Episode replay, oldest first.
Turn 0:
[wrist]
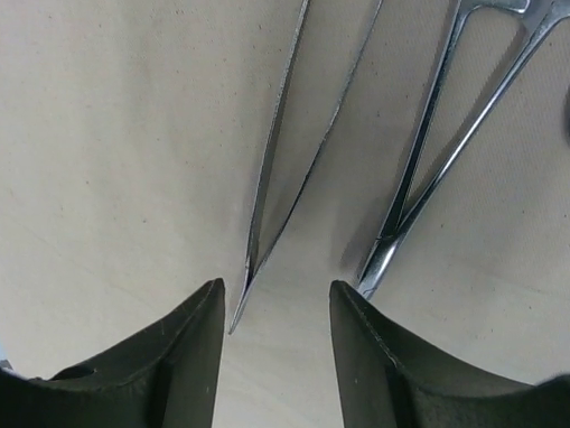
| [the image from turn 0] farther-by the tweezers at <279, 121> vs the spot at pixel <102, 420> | 8.3 cm |
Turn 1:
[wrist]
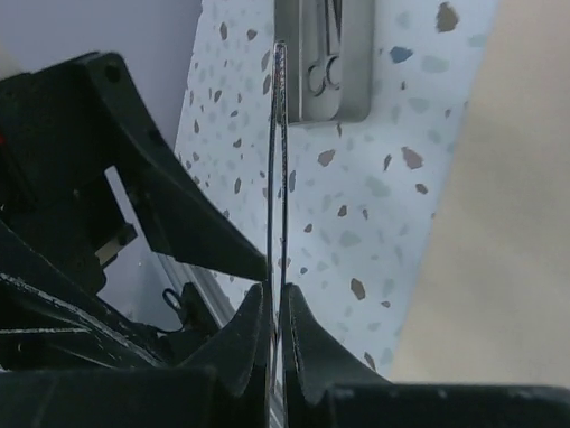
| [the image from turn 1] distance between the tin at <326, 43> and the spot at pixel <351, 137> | 8.3 cm |
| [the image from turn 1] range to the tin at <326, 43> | 37.0 cm |
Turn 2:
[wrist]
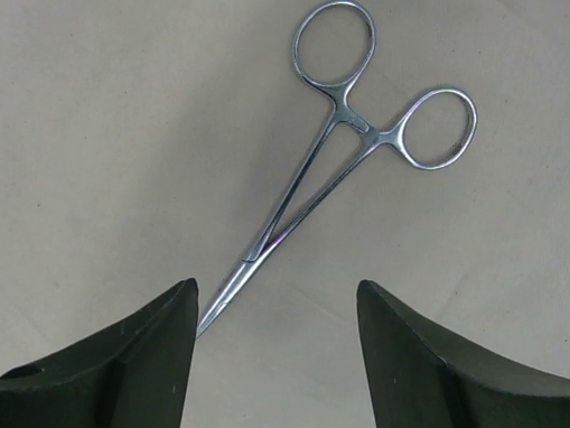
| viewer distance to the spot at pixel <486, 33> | 15.8 cm |
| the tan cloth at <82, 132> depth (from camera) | 17.5 cm |
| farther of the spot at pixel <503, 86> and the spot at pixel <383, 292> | the spot at pixel <503, 86> |
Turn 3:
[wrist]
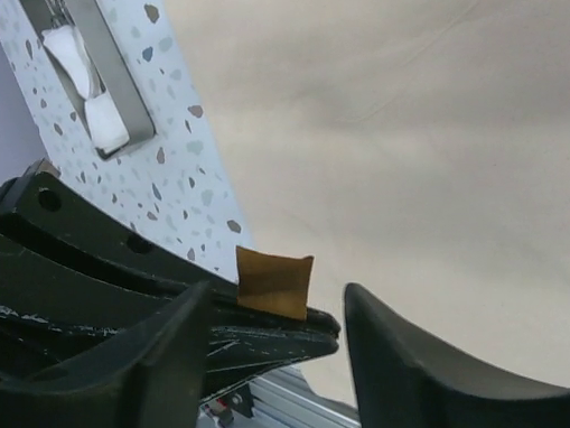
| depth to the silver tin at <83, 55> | 43.8 cm |
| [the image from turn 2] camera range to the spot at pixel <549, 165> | 17.2 cm |
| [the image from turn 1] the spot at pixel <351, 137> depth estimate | 35.4 cm |
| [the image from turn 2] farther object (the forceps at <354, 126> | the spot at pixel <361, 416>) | the spot at pixel <361, 416> |
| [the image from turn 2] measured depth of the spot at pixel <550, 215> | 17.8 cm |
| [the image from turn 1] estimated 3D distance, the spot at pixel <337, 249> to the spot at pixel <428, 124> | 12.9 cm |
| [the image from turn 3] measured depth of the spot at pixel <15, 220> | 13.5 cm |
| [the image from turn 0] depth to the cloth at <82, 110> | 15.1 cm |
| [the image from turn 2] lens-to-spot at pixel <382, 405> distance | 11.3 cm |
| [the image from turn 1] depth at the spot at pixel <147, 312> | 80.4 cm |
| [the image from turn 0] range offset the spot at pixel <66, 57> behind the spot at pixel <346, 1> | 3.2 cm |
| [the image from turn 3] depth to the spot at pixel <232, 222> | 43.4 cm |
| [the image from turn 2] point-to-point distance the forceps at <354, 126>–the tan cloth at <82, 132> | 10.7 cm |
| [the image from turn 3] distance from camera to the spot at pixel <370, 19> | 26.3 cm |
